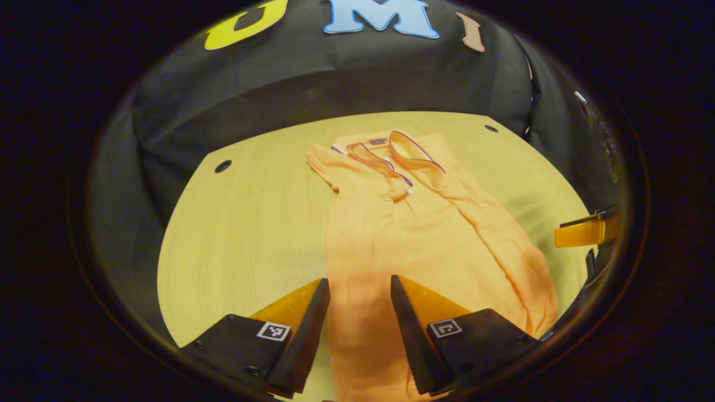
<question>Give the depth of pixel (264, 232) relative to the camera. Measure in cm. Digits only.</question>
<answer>24.1</answer>
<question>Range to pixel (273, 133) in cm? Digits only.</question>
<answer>49.8</answer>
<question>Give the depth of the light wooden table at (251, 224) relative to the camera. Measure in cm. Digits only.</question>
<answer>25.5</answer>
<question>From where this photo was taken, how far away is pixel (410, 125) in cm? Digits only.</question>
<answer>46.0</answer>
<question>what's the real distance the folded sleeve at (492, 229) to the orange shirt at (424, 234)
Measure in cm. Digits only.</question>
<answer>10.2</answer>
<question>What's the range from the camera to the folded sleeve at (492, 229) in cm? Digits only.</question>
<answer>18.9</answer>
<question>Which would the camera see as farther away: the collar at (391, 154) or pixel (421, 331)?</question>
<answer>collar at (391, 154)</answer>
